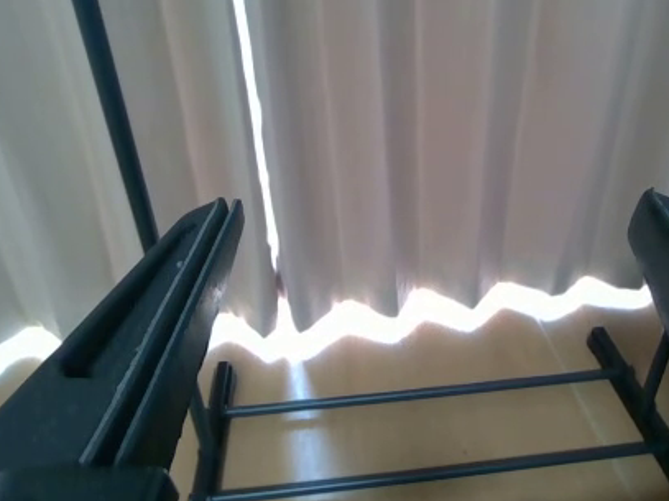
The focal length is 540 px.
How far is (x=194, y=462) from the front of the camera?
0.88 metres

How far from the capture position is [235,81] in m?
0.82

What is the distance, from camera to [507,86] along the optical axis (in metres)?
0.83

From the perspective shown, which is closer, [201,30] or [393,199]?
[201,30]

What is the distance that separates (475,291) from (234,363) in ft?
1.60

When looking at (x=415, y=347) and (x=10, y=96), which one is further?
(x=415, y=347)

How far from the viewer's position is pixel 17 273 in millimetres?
1048

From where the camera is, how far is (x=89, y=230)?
98.9 centimetres

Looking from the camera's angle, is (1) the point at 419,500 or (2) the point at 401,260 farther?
(2) the point at 401,260

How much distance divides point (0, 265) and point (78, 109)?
0.37 metres

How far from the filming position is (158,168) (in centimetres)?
91.8

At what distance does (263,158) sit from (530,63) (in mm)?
459

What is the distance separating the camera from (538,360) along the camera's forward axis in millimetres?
991

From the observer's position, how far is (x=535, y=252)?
3.366 feet

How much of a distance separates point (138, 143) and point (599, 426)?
883 mm

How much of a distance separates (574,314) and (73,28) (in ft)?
3.29

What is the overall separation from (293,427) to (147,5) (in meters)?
0.69

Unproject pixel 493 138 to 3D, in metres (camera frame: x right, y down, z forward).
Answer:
(0.264, -0.188, 0.872)

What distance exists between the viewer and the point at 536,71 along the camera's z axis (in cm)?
83.6

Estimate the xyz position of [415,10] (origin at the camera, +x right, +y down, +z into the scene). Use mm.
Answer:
(119, -359, 785)

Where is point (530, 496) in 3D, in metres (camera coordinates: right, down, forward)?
(0.292, 0.369, 0.788)
